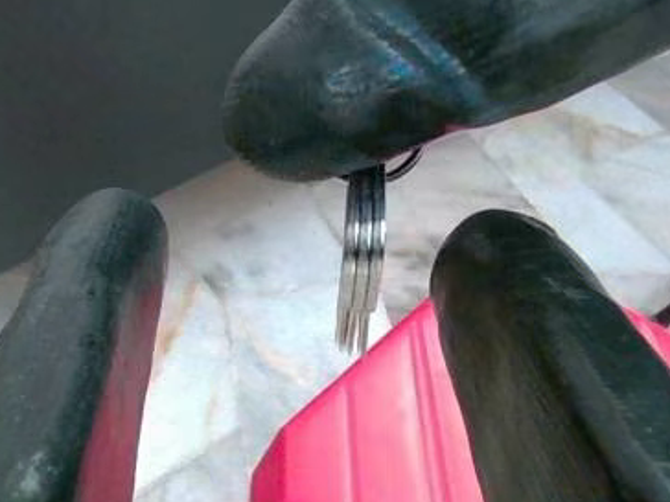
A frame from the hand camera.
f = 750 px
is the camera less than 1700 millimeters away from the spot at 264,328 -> yes
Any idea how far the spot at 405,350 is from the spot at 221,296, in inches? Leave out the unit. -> 24.1
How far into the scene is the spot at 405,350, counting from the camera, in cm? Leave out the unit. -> 50.9
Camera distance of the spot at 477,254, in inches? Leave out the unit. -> 3.9
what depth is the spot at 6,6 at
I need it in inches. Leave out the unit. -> 24.8
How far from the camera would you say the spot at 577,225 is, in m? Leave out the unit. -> 1.189
